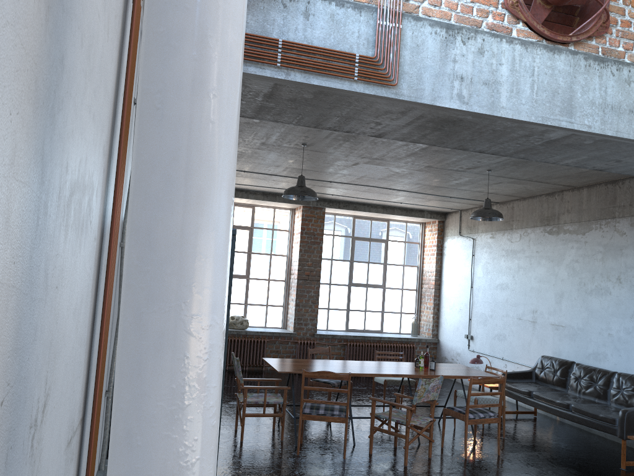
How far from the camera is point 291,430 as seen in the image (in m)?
7.39

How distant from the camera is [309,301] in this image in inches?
490

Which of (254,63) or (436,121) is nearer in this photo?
(254,63)

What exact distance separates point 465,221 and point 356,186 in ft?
10.8

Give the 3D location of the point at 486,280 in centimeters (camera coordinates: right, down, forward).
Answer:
(356, 89, 1153)

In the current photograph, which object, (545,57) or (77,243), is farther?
(545,57)

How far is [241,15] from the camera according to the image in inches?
31.7

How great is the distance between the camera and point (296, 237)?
12.8 m

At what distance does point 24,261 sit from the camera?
30.9 inches

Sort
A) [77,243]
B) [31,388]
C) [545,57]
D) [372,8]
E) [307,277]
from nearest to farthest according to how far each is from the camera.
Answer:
[31,388], [77,243], [372,8], [545,57], [307,277]

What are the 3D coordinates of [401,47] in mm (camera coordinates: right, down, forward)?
(637, -1435, 4138)

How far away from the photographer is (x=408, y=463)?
250 inches

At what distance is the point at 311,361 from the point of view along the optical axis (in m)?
7.75

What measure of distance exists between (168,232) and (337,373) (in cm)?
589

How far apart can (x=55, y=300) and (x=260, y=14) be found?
128 inches

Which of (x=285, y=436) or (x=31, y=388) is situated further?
(x=285, y=436)

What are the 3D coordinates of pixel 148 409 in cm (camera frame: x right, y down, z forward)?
(-22, 22, 72)

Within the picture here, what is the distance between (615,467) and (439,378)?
2.50 meters

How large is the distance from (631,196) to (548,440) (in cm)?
376

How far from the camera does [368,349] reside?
12567 mm

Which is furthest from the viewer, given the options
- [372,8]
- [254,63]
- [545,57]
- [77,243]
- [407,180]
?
[407,180]

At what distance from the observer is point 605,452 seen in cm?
738

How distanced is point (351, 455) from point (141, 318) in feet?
20.6
